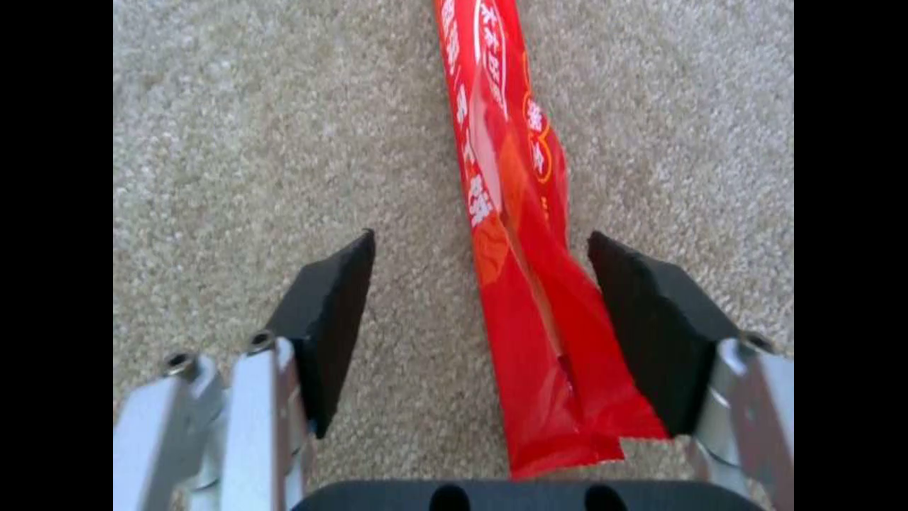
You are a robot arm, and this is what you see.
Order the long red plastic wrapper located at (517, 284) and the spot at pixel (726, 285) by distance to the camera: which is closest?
long red plastic wrapper located at (517, 284)
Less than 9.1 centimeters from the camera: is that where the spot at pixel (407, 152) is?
Nope.
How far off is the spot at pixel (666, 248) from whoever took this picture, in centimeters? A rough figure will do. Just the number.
16
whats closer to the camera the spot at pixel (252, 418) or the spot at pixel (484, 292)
spot at pixel (252, 418)
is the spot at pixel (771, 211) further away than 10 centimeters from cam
Yep.
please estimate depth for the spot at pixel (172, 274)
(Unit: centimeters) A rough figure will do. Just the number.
13
